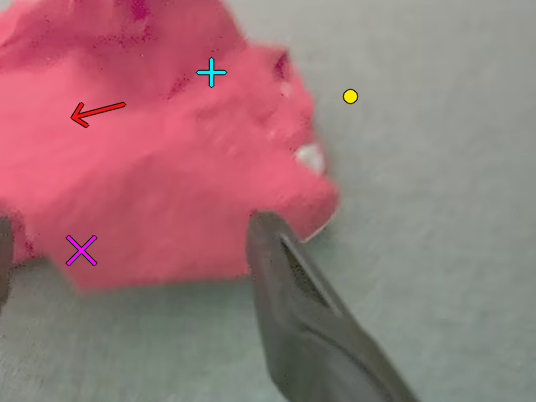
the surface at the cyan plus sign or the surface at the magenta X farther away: The surface at the cyan plus sign.
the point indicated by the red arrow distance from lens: 0.19 meters.
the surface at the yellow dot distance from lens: 0.27 meters.
